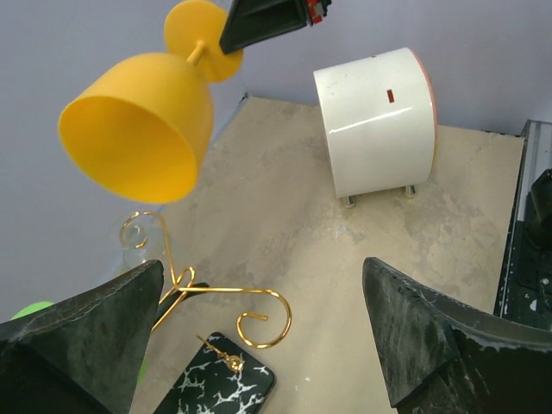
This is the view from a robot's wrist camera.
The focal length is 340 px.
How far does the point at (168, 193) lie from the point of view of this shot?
Somewhere near 22.4 centimeters.
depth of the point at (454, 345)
Its depth is about 7.3 centimeters.
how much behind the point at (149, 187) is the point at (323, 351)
I'd say 32.5 centimeters.
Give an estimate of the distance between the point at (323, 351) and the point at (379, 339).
approx 46.6 centimeters
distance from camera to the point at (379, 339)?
Its depth is about 12.6 centimeters.
